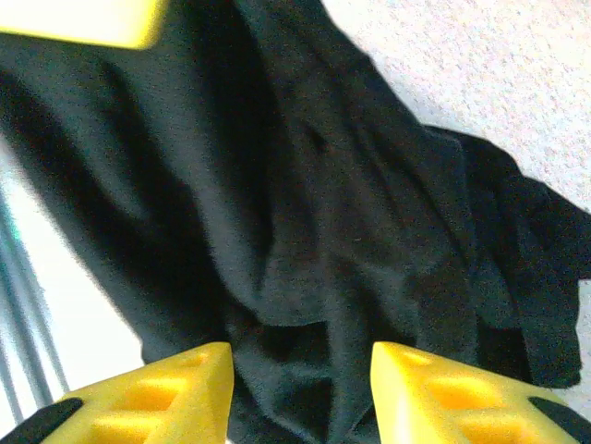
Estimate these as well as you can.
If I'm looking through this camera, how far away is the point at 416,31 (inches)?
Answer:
17.3 inches
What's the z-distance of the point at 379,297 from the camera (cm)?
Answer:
10.1 centimeters
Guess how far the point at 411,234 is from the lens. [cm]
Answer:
9.1 centimeters
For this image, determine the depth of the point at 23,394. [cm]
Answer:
29.4 centimeters
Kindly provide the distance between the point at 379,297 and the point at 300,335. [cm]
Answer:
3.5 centimeters
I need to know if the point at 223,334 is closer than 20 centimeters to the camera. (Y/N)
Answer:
Y
